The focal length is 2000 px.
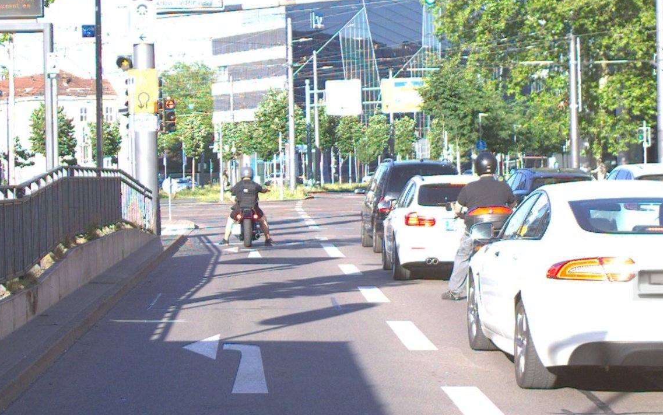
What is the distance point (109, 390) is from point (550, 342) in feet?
10.1

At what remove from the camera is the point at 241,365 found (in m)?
15.9

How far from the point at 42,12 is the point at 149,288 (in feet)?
13.1

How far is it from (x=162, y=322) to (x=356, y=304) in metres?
3.44

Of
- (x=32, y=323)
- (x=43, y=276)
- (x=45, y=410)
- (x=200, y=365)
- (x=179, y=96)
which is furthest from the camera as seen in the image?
(x=179, y=96)

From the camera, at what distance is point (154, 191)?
37.2 meters

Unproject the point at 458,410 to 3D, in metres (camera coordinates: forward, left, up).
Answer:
(12.96, -0.82, -1.30)

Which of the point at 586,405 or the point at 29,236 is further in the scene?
the point at 29,236

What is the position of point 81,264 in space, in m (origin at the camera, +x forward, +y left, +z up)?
(21.76, 2.73, -0.62)

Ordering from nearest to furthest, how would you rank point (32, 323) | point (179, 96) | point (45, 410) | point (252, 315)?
point (45, 410), point (32, 323), point (252, 315), point (179, 96)

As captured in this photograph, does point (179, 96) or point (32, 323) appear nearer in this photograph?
point (32, 323)

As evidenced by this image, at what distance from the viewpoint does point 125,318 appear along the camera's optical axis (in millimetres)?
20552

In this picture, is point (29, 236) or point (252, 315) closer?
point (29, 236)

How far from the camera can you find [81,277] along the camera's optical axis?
21755 mm

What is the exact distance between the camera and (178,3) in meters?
48.5

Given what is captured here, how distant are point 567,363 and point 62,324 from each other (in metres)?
6.34

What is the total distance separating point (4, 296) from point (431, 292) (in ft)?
29.7

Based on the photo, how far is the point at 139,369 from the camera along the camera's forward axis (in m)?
15.5

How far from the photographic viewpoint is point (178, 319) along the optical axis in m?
20.5

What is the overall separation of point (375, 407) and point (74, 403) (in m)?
1.98

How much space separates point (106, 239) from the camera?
26.0 m

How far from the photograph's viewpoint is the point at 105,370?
15323mm

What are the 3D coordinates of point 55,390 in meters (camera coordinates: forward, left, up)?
(13.95, 1.94, -1.27)
